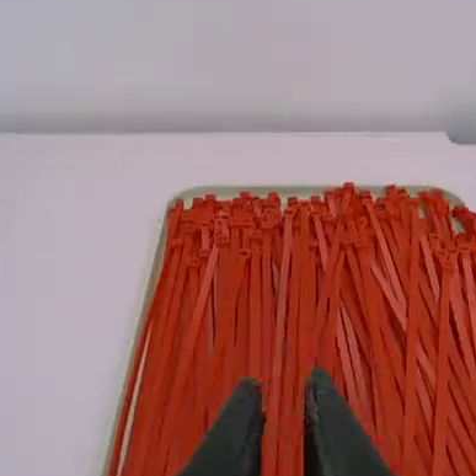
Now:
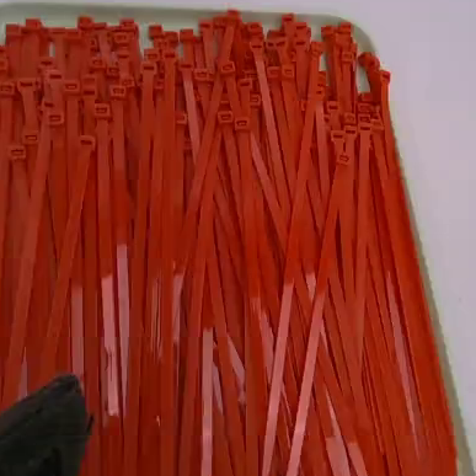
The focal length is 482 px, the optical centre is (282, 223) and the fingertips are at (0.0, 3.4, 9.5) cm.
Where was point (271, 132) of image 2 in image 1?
[385, 252]
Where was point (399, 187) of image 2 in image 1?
out of view
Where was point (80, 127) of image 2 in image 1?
[240, 245]
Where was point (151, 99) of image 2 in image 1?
[291, 231]
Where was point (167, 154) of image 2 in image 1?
[303, 264]
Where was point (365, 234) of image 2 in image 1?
out of view
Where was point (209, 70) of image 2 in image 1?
[333, 215]
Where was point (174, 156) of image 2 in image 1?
[308, 266]
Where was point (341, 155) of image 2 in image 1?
[445, 263]
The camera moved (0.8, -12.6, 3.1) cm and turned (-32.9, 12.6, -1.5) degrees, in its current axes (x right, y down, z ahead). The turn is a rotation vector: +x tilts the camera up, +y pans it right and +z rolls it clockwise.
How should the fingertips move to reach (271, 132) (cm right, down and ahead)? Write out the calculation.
Same point in image 1: (385, 252)
Lens distortion: small
With the camera's turn undone = (385, 252) rotated by (32.9, -12.6, 1.5) degrees = (284, -46)
Disparity in y = -46 − 132 = -178 px
Pixels from centre = -46 − 223 = -269 px
Depth = (focal length × move down − pixels from centre × move ahead) / disparity = (482 × (-12.6) − (-269) × 3.1) / (-178) = (-6073.2 − (-833.9)) / (-178) = -5239.3 / (-178) = 29.4 cm
Right of the camera = (x − centre x) × depth / focal length = (271 − 282) × 29.4 / 482 = -0.7 cm
Down from the camera = (y − centre y) × depth / focal length = (132 − 223) × 29.4 / 482 = -5.6 cm
From the fingertips = (right, down, depth) − fingertips = (-0.7, -5.6, 29.4) − (0.0, 3.4, 9.5) = (-0.7, -9.0, 19.9) cm
Between the fingers? no
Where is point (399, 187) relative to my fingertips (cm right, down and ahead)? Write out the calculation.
Same point in image 1: out of view, so can't triangulate
Estimated depth ≈ 30.9 cm
Right of the camera = (x − centre x) × depth / focal length = (399 − 282) × 30.9 / 482 = 7.5 cm
Down from the camera = (y − centre y) × depth / focal length = (187 − 223) × 30.9 / 482 = -2.3 cm
From the fingertips = (right, down, depth) − fingertips = (7.5, -2.3, 30.9) − (0.0, 3.4, 9.5) = (7.5, -5.7, 21.4) cm
Between the fingers? no
